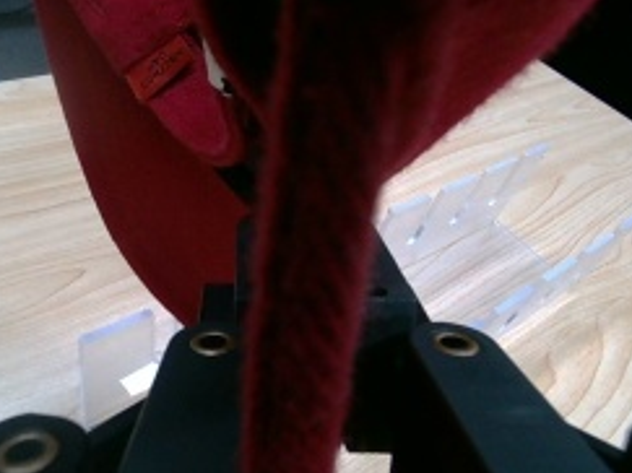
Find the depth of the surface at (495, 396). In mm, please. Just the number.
68
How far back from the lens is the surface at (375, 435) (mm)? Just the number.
85
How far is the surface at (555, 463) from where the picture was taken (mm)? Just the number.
58
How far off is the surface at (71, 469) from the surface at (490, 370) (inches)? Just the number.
2.0
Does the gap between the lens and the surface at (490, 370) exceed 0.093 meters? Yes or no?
no
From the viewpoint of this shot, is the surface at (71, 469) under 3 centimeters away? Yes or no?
no
